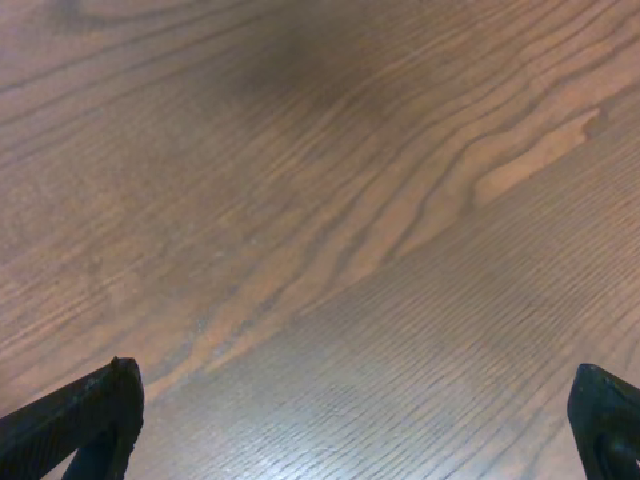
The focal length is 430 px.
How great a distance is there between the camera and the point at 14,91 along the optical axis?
0.32 m

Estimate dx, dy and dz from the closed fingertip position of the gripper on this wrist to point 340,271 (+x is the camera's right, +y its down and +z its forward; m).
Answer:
(0.007, -0.013, 0.208)

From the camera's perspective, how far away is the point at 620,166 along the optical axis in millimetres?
307

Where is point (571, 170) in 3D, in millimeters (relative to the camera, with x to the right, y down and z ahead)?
(187, -52, 307)

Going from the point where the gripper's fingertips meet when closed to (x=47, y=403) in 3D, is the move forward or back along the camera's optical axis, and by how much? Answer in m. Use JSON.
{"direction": "back", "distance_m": 0.019}

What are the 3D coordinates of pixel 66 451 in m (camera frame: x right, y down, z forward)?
(-0.043, 0.036, 0.076)

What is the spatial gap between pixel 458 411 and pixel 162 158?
0.27 meters

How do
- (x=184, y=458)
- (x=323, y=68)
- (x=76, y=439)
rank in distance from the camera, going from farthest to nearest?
1. (x=323, y=68)
2. (x=184, y=458)
3. (x=76, y=439)

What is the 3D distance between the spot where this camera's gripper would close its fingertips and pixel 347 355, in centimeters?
20.8

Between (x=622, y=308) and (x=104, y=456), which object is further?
(x=622, y=308)

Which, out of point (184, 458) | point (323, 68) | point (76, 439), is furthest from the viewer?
point (323, 68)

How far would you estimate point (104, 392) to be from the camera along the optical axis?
86 millimetres

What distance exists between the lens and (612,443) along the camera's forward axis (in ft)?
0.25

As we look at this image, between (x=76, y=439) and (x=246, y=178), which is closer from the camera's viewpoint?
(x=76, y=439)

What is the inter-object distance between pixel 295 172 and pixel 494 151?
0.15m

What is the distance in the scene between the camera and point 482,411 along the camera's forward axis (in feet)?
0.96

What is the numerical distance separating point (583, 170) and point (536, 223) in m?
0.06

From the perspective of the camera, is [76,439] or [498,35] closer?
[76,439]

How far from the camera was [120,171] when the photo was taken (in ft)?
1.02

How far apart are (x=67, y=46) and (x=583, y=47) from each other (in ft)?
1.26

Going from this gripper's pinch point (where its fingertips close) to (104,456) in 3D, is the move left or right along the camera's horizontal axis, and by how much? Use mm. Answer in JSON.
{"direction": "left", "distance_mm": 49}

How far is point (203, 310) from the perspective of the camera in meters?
0.30

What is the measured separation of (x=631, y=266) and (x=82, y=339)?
39.0 centimetres

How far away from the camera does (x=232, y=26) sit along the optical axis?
321mm

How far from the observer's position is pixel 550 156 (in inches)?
12.12

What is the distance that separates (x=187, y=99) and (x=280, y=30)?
0.280 feet

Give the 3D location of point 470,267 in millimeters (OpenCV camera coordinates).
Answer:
(107, 20, 301)
